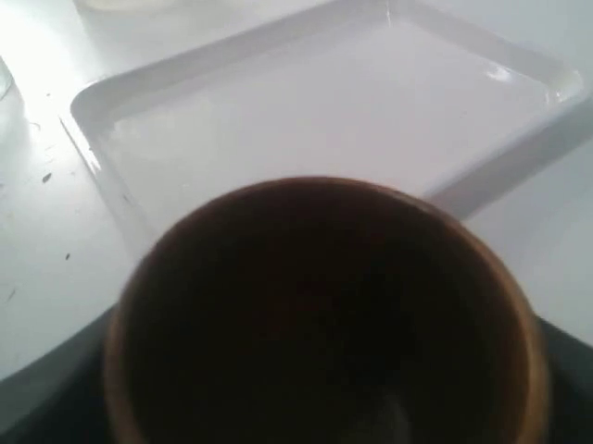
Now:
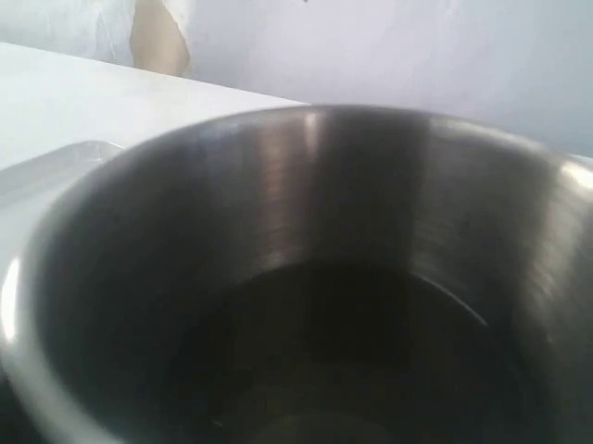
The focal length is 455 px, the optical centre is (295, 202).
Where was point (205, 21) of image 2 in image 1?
out of view
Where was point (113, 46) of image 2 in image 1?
out of view
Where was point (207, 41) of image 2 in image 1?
out of view
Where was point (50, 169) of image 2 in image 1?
[330, 25]
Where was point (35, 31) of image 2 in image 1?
out of view
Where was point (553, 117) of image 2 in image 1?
out of view
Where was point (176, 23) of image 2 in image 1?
out of view
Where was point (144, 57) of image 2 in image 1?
out of view
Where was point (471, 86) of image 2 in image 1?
out of view
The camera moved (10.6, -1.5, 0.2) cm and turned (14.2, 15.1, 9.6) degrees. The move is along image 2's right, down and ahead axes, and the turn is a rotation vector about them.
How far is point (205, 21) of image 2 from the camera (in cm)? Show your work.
In image 1: out of view, so can't triangulate
Depth ≈ 57.9 cm
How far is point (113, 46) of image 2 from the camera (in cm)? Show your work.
In image 1: out of view, so can't triangulate
Depth ≈ 68.4 cm
